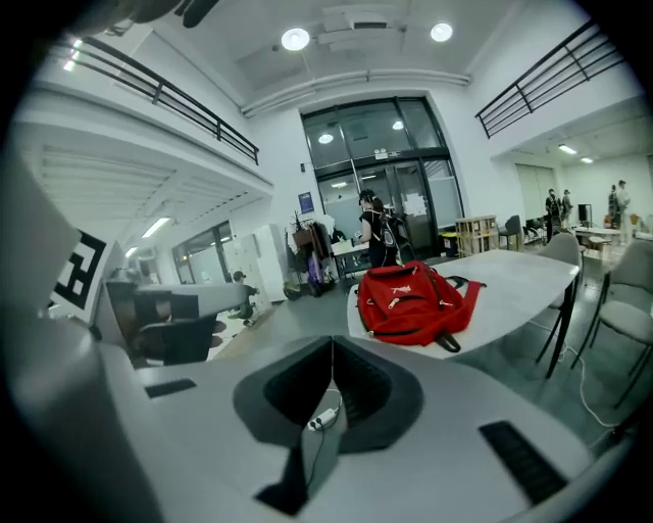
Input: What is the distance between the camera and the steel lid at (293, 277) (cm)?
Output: Can't see any steel lid
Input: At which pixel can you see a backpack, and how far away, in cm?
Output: (412, 299), 47 centimetres
